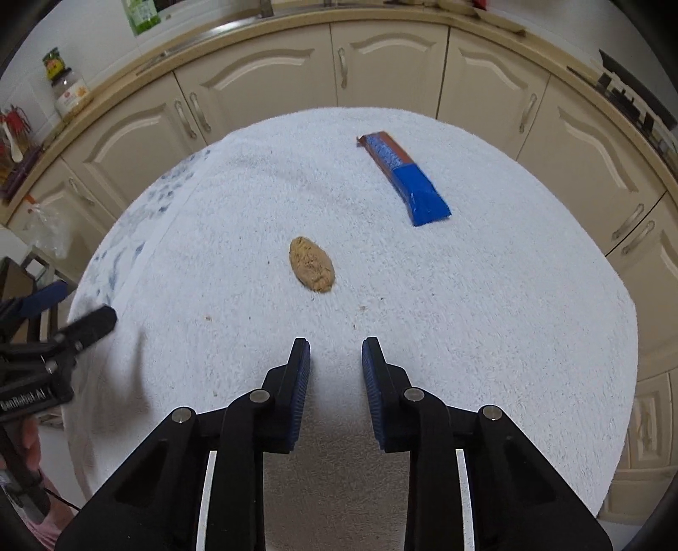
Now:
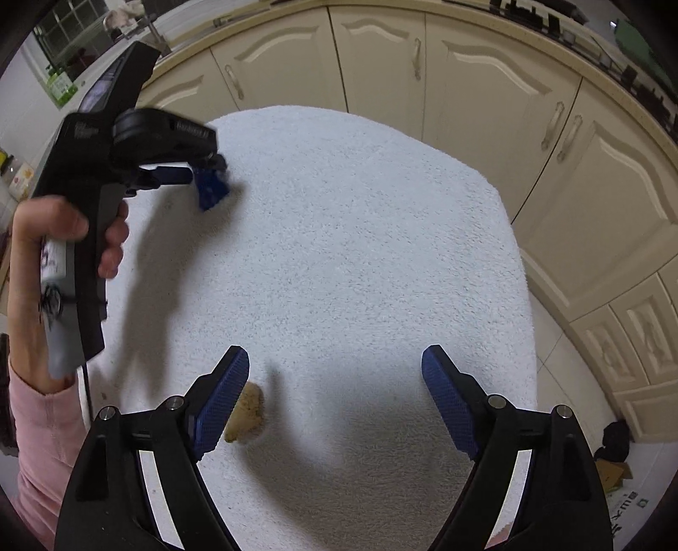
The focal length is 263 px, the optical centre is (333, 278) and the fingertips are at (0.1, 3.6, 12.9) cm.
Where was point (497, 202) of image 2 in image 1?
[634, 315]
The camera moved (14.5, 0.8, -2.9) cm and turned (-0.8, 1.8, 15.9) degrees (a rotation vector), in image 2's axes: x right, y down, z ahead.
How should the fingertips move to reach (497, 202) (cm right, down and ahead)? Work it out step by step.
Match in image 1: (634, 315)
Lens distortion: too large to triangulate
Depth by eye: about 14.0 cm
Right of the camera: about 10.6 cm
Down from the camera: about -4.9 cm
Offset = (right, down, depth) - fingertips = (10.6, -4.9, 14.0) - (0.1, 3.6, 12.9) = (10.5, -8.5, 1.1) cm
Between the fingers? no
